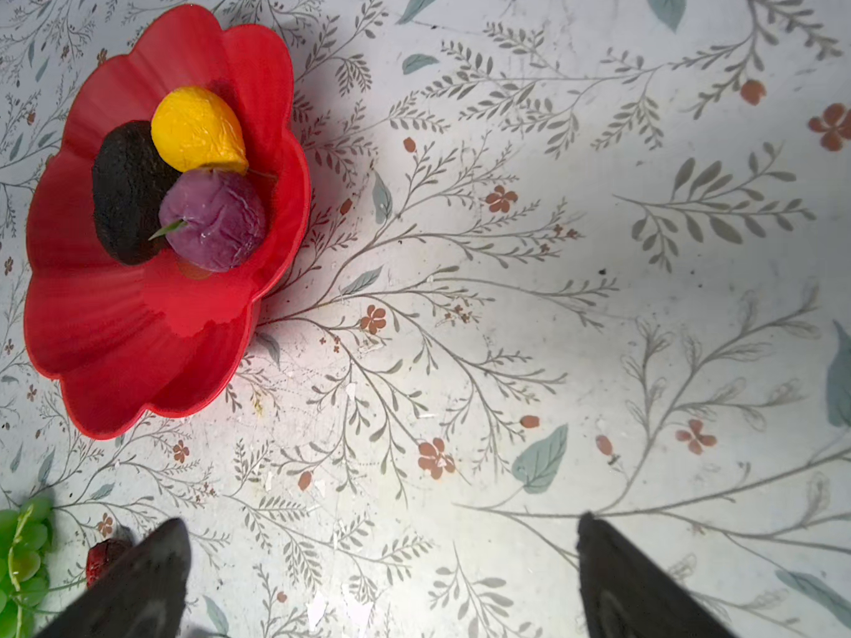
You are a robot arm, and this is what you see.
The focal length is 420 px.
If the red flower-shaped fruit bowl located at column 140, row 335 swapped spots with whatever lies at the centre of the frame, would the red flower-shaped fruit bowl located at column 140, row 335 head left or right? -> right
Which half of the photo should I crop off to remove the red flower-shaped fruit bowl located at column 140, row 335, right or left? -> left
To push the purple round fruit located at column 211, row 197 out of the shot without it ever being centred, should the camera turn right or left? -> right
